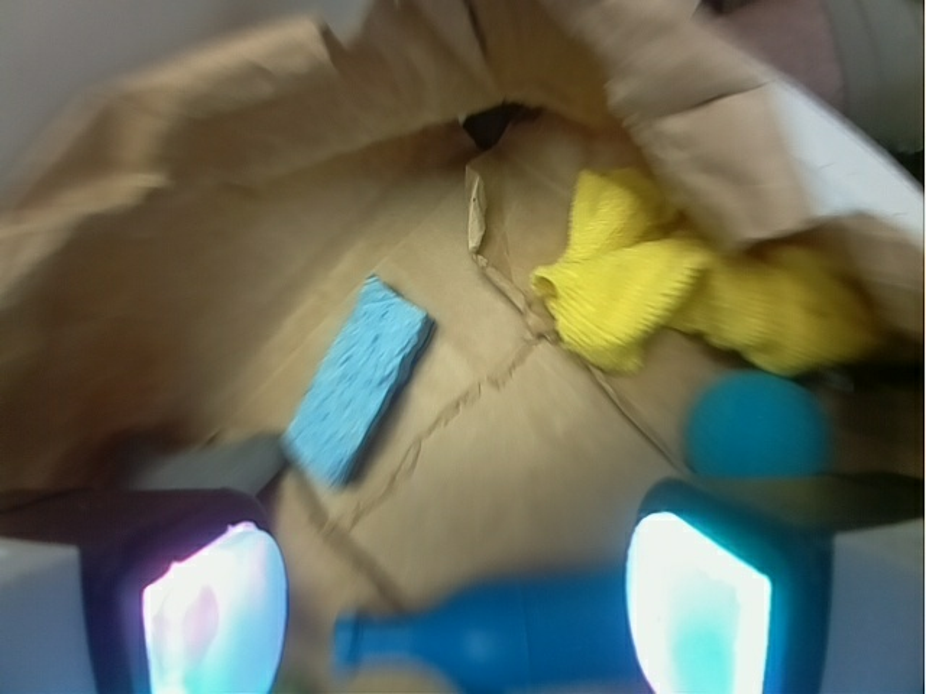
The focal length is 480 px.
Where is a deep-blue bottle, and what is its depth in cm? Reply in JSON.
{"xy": [492, 638], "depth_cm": 13.2}
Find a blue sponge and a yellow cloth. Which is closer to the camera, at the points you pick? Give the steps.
Blue sponge: at (356, 380), depth ≈ 16.3 cm
Yellow cloth: at (682, 289), depth ≈ 13.7 cm
Comparison: 13.7 < 16.3
Closer to the camera: yellow cloth
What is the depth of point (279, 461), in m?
0.16
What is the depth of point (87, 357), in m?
0.14
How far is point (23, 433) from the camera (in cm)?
13.1
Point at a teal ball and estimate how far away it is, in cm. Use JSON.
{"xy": [757, 425], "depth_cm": 13.3}
